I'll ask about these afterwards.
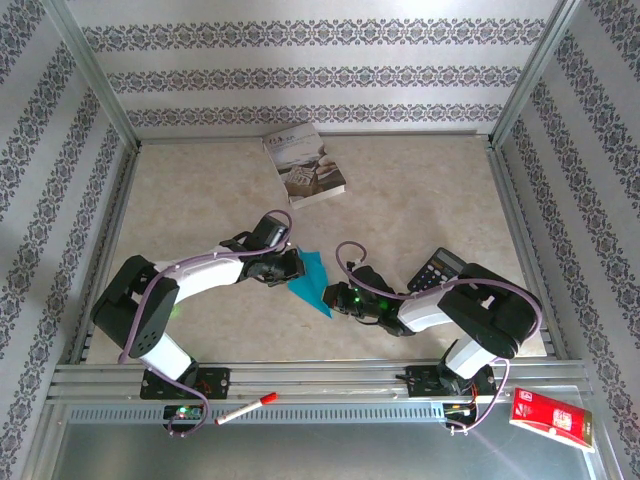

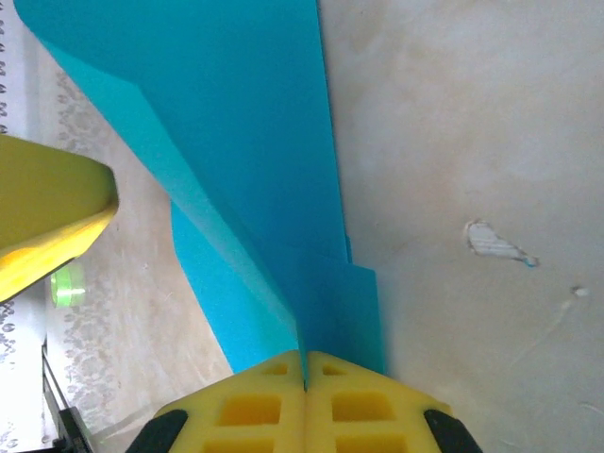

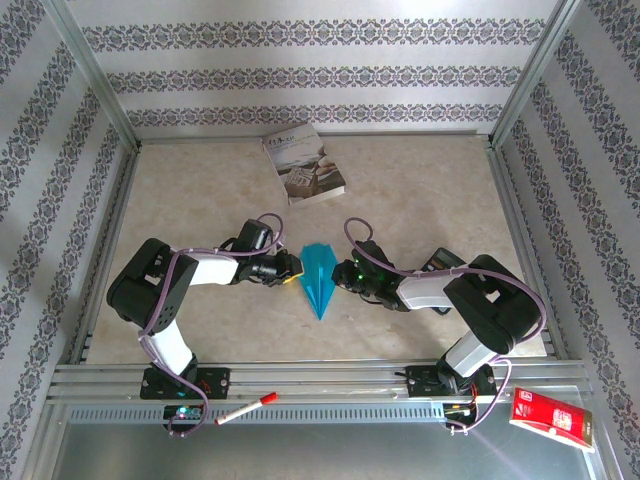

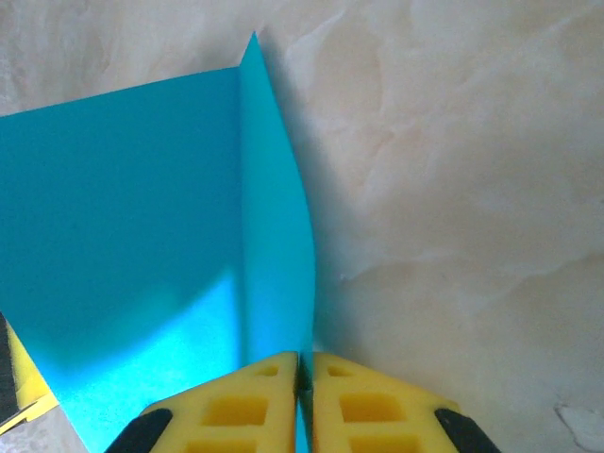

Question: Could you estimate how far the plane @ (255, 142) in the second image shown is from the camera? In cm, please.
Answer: 9.1 cm.

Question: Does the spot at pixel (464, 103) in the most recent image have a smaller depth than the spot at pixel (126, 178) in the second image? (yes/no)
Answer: Yes.

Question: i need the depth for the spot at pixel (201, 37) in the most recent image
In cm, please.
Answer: 13.1 cm.

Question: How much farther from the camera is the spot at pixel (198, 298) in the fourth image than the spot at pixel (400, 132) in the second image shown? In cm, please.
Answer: 3.6 cm.

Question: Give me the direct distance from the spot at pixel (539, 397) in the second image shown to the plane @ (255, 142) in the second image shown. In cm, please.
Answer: 7.7 cm.

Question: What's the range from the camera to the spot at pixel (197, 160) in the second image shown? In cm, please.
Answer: 9.1 cm.

